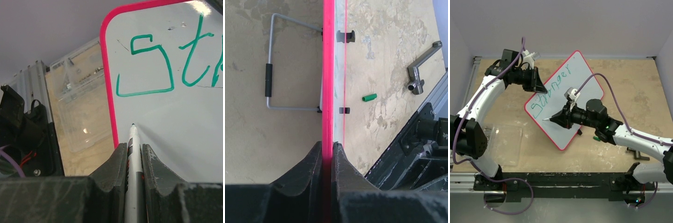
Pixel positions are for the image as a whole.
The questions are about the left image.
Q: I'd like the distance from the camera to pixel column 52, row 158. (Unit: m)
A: 0.427 m.
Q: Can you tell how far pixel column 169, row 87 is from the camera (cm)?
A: 16.8 cm.
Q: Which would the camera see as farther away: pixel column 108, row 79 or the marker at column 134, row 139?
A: Pixel column 108, row 79.
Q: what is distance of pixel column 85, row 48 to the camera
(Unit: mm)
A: 588 mm.
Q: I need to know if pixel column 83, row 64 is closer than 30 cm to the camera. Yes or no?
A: No.
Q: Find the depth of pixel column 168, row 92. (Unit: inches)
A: 6.7 in.
